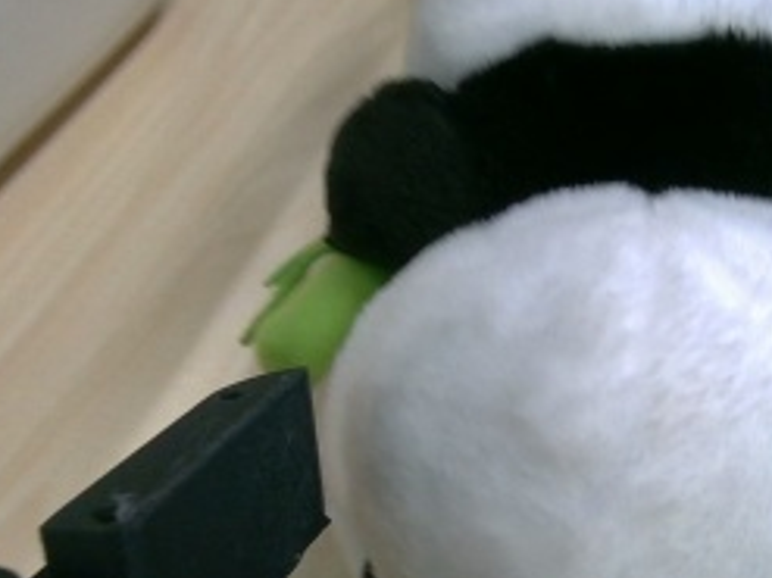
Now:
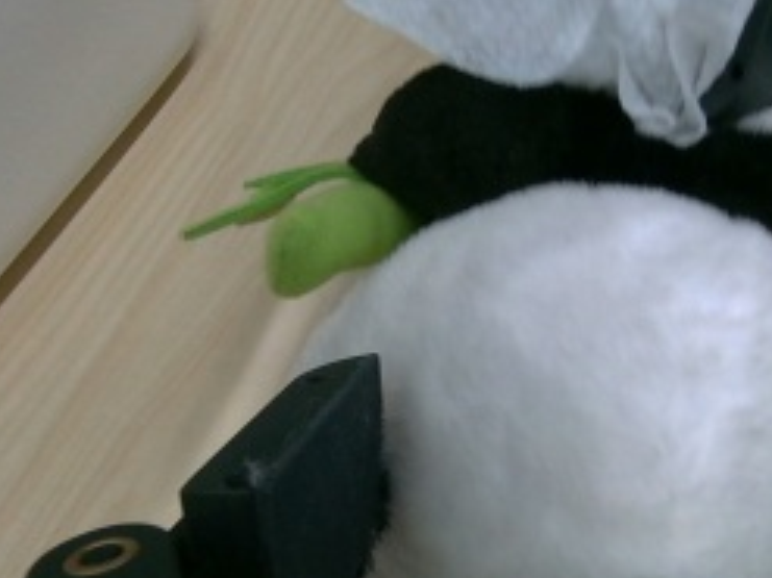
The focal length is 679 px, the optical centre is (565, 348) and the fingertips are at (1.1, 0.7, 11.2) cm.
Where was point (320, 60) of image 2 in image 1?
[296, 29]
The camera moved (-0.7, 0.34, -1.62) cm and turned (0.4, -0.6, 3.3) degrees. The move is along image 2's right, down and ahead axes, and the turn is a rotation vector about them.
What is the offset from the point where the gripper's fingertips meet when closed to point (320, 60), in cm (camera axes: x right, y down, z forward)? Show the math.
Match in image 1: (296, 29)
Lens distortion: small
Without the rotation = (296, 29) rotated by (-0.4, 0.6, -3.3) degrees = (287, 52)
Shift in x = 287 − 320 = -33 px
Pixels from centre = 287 − 565 = -278 px
Depth = (focal length × move right − pixels from centre × move ahead) ÷ shift = (679 × (-0.7) − (-278) × (-1.62)) ÷ (-33) = (-475.3 − 450.36) ÷ (-33) = -925.66 ÷ (-33) = 28.1 cm
Right of the camera ≈ -10.2 cm
Down from the camera ≈ -12.0 cm
From the fingertips = (right, down, depth) − fingertips = (-10.2, -12.0, 28.1) − (1.1, 0.7, 11.2) = (-11.3, -12.7, 16.9) cm
Would the fingertips close on that exact spot? no
